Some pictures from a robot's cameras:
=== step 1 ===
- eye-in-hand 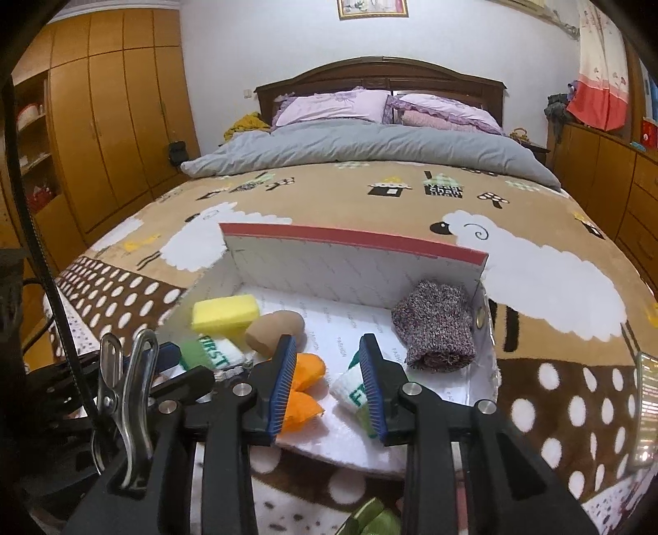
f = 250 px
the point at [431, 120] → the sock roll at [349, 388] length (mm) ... 1469
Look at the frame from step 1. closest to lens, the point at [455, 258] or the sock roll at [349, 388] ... sock roll at [349, 388]
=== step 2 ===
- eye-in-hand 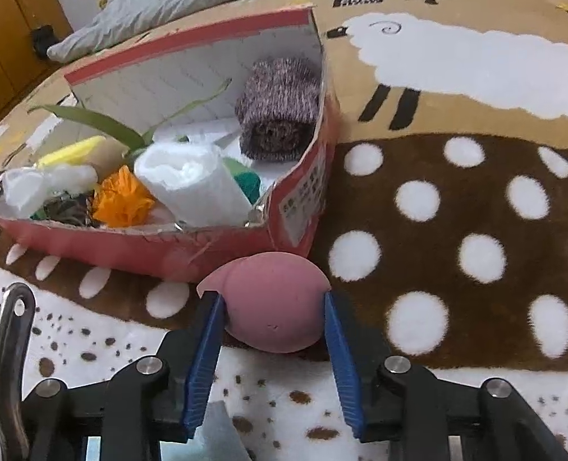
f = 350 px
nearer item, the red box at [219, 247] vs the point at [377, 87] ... red box at [219, 247]
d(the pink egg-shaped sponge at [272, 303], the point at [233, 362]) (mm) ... 49
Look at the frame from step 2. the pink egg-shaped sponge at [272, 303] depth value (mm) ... 119
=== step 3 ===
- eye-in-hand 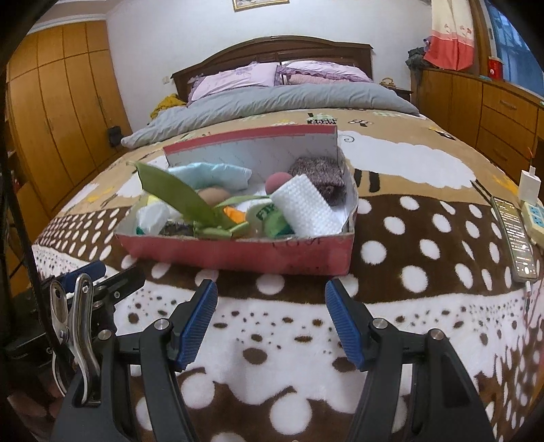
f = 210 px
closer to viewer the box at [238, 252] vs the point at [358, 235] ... box at [238, 252]
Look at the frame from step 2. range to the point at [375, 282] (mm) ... 157
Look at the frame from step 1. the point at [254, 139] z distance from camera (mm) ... 1202
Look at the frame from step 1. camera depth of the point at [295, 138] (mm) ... 992
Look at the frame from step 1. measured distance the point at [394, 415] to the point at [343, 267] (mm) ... 184
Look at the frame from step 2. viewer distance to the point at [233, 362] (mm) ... 148
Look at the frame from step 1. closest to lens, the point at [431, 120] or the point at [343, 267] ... point at [343, 267]
